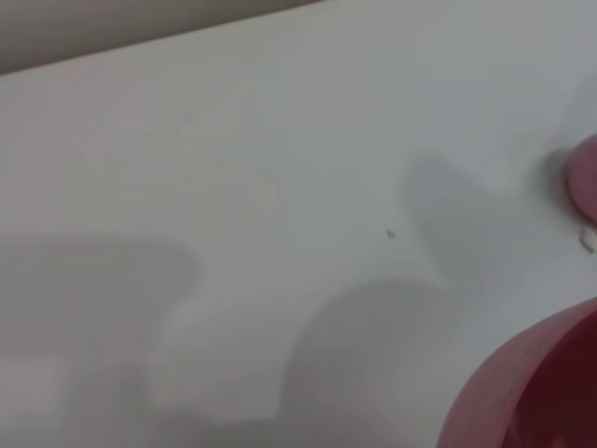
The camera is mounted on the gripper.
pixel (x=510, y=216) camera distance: 13.1 in
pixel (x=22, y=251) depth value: 9.7 in
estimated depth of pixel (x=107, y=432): 8.9 in
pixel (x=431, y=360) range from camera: 10.9 in
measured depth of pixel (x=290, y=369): 10.1 in
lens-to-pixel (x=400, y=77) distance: 14.1 in
